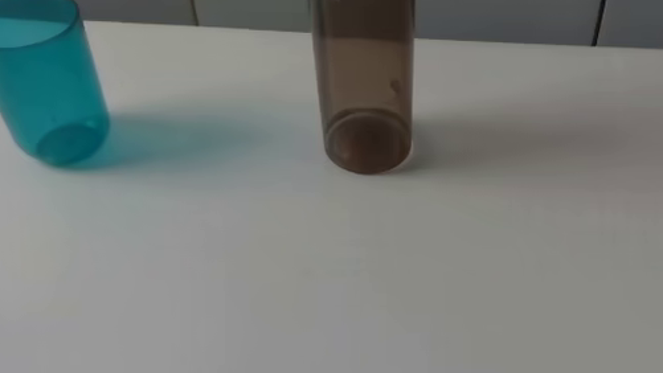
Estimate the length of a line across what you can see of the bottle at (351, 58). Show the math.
True size ≈ 6.0 cm
Edge pixels: (315, 58), (412, 58)
Size in pixels = 412 − 315 = 97 px
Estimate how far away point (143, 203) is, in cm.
51.9
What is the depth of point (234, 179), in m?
0.539
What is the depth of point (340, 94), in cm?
50.8
